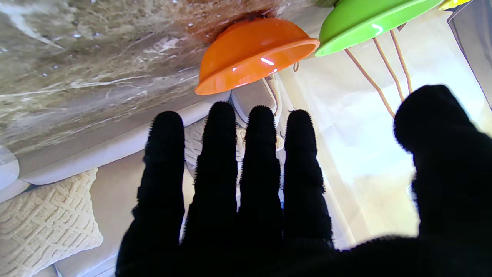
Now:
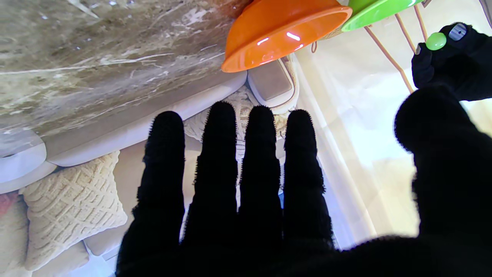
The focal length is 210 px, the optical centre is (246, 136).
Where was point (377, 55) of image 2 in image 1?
[356, 75]
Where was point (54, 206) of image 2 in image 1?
[24, 227]
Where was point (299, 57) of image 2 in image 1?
[281, 75]
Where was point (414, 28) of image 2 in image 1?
[390, 50]
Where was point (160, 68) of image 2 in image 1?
[138, 88]
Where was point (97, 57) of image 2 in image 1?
[67, 82]
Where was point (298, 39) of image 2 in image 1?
[272, 64]
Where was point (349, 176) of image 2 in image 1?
[331, 193]
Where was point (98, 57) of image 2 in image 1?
[68, 81]
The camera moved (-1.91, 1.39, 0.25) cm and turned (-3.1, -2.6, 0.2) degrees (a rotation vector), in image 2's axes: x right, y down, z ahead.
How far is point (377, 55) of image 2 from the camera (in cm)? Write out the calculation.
Same point in image 1: (356, 75)
Lens distortion: small
Corrected for the turn = (356, 75) rotated by (3.1, 2.6, -0.2) degrees = (370, 60)
Parallax in x = 370 - 377 = -7 px, too small to triangulate
Depth ≈ 61.7 cm
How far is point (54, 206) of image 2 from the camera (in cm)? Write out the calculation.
Same point in image 1: (24, 227)
Lens distortion: too large to triangulate
Depth ≈ 45.6 cm
